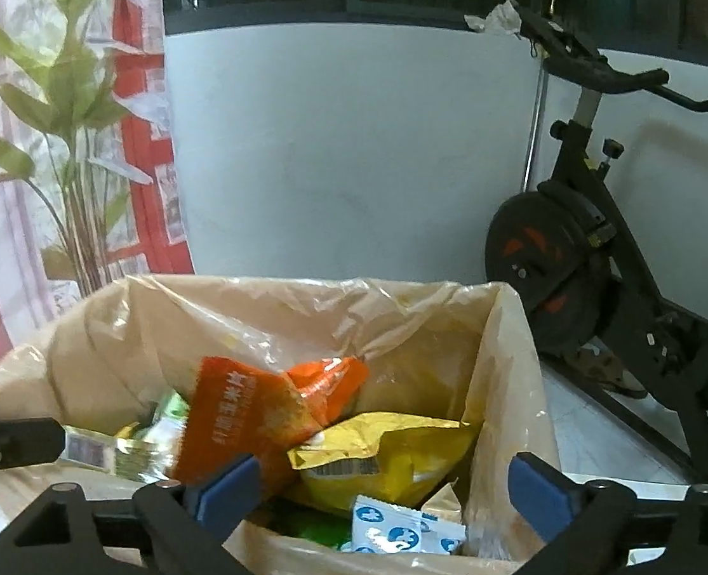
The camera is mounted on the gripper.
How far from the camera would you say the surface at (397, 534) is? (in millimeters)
235 mm.
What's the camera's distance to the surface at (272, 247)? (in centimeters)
120.5 cm.
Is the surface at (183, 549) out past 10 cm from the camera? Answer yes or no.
No.
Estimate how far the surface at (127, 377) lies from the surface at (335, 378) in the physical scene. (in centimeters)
17.0 cm.
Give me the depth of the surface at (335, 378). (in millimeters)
299 mm.
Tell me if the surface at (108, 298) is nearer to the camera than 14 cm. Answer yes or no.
No.
